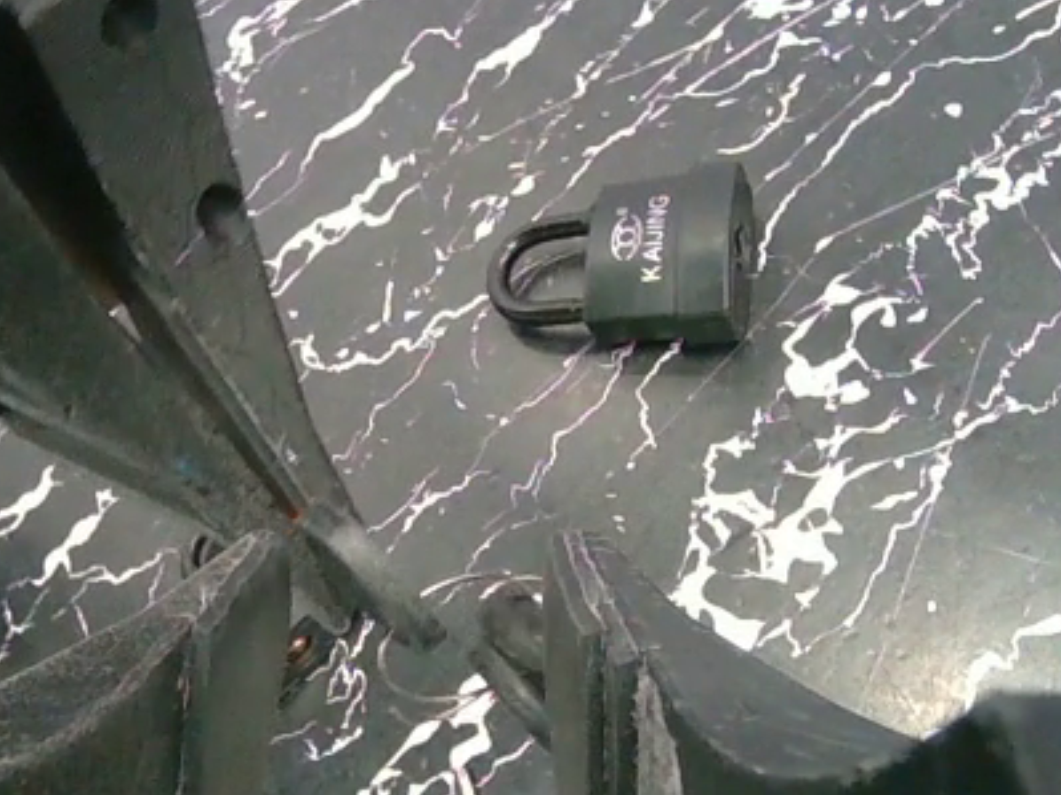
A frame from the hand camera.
The black padlock at (671, 243) — how long is it?
87 mm

I'm about to grab the black padlock at (671, 243). How wide is it?
52 mm

Range to the black padlock at (671, 243)?
322 mm

